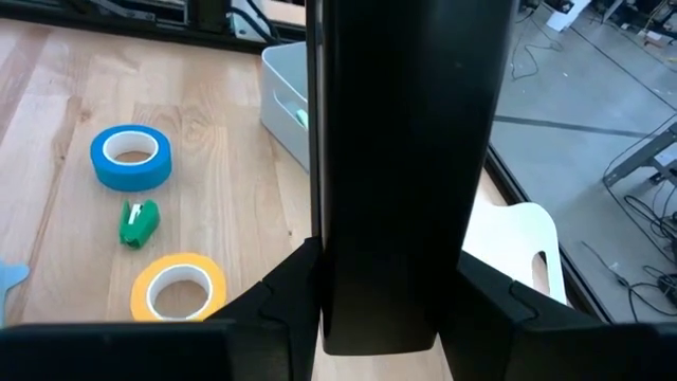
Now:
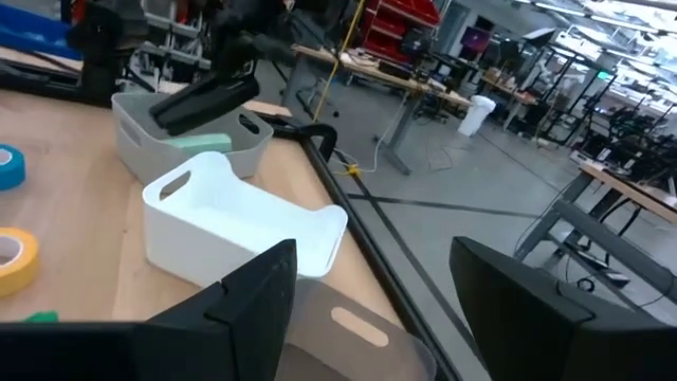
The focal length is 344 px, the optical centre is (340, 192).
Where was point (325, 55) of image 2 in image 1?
out of view
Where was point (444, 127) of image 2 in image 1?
[530, 20]
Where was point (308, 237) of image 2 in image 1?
[490, 235]
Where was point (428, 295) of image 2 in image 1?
hidden
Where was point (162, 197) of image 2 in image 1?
hidden
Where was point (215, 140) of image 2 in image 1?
hidden
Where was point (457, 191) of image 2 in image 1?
[541, 102]
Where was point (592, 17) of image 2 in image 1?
out of view
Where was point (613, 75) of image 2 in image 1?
out of view
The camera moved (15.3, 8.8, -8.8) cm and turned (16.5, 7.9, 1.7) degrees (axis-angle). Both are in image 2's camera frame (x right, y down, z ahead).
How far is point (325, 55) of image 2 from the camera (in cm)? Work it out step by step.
Match in image 1: out of view, so can't triangulate
Depth by eye ≈ 216.5 cm
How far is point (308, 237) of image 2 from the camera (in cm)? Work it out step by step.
Match in image 1: (490, 235)
Lens distortion: small
With the camera's turn undone = (490, 235) rotated by (-16.5, -7.9, -1.7) degrees = (448, 333)
Shift in x = 448 - 308 = 140 px
Pixels from centre = 448 - 340 = 108 px
Depth = (focal length * move right - pixels from centre * move ahead) / shift = (344 * 15.3 - 108 * (-8.8)) / 140 = (5263.2 - (-950.4)) / 140 = 6213.6 / 140 = 44.4 cm
